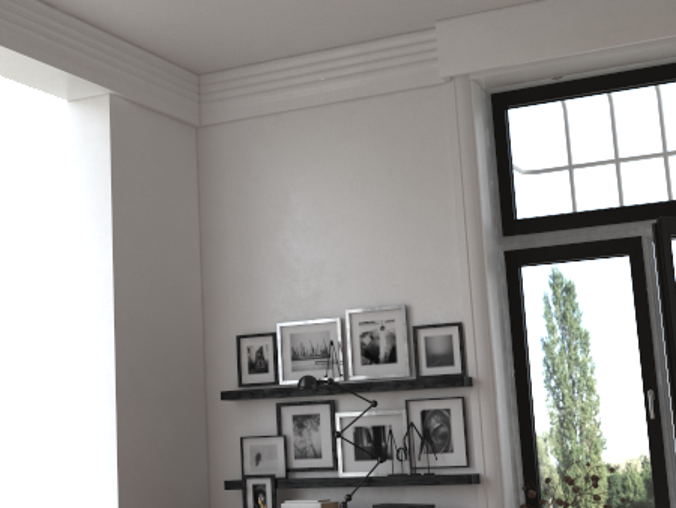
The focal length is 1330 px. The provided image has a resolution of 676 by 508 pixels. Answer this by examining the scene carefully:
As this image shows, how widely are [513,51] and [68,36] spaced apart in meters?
2.48

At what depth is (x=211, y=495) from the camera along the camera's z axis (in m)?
8.17

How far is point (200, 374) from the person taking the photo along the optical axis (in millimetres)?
8235

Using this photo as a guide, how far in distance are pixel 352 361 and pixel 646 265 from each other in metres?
1.72

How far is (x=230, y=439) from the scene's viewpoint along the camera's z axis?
26.8ft

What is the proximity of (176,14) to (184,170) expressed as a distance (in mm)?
1272

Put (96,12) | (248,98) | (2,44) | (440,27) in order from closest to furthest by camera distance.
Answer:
(2,44) → (96,12) → (440,27) → (248,98)

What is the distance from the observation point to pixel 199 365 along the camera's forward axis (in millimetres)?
8232

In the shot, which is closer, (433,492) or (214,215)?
(433,492)

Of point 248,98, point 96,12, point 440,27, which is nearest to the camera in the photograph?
point 96,12

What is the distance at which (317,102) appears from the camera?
8.15 meters

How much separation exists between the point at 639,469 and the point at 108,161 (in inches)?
132

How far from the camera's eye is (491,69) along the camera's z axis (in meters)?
7.76

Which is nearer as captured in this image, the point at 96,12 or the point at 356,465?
the point at 96,12

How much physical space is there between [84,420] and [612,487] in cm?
290

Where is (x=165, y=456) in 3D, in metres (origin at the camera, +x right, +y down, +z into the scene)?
(-1.00, 1.18, 7.76)

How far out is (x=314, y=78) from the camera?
8.17 metres

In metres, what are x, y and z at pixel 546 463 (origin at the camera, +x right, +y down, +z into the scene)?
(1.14, 1.16, 7.67)

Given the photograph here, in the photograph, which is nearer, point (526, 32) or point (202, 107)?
point (526, 32)

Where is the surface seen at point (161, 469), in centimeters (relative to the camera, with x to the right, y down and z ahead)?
(-102, 124, 770)

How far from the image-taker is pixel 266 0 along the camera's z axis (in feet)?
23.7

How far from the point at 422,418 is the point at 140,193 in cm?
208

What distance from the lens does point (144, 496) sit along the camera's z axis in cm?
751
